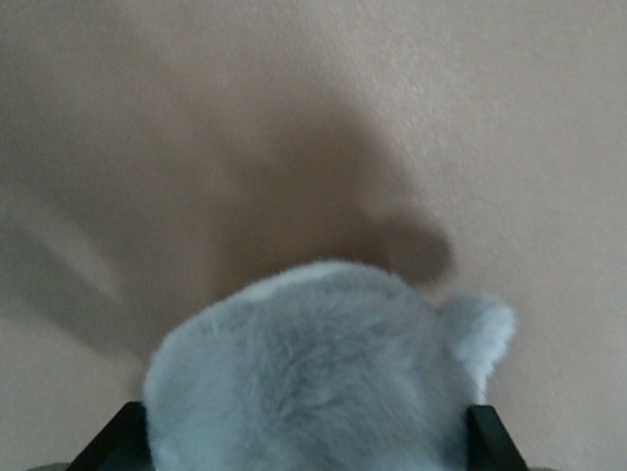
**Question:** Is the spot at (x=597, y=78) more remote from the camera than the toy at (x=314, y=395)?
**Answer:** Yes.

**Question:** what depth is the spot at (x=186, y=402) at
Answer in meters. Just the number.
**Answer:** 0.129

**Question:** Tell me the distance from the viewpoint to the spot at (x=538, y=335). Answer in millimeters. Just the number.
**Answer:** 191

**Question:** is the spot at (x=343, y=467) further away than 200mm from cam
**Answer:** No.

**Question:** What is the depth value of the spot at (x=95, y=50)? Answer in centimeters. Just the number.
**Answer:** 12.8

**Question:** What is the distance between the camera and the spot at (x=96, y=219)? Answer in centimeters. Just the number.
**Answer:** 14.8

